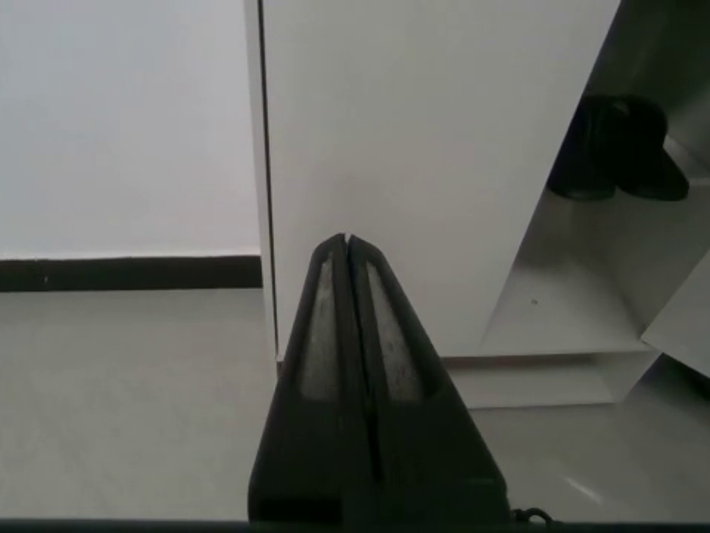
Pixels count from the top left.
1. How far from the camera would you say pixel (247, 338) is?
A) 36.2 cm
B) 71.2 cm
B
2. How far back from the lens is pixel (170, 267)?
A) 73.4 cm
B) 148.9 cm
A
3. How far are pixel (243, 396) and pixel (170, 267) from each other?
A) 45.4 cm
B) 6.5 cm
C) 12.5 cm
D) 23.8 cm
D
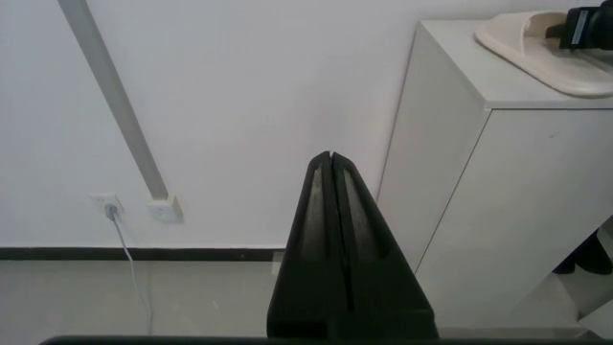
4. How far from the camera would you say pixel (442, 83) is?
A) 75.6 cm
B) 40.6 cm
B
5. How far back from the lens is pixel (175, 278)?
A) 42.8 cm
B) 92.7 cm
B
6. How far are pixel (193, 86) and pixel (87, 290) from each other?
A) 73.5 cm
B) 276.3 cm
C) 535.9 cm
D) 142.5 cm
A
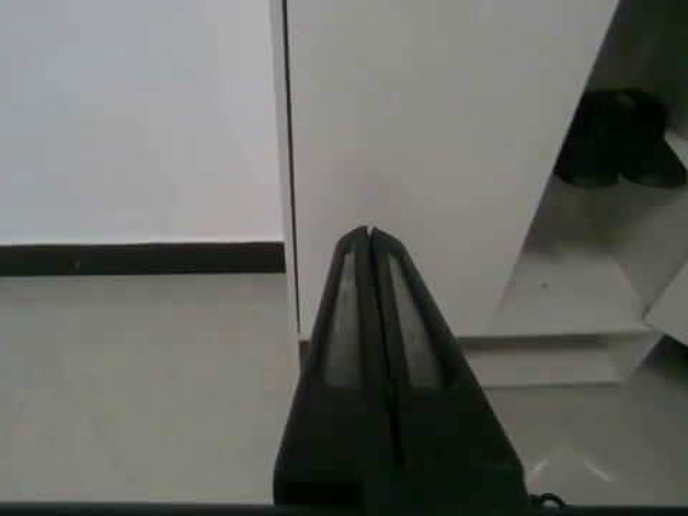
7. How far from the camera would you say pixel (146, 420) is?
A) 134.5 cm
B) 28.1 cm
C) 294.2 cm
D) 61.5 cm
D
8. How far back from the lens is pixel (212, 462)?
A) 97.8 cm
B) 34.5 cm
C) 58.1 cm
C
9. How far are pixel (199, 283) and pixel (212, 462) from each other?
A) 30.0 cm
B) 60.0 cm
A
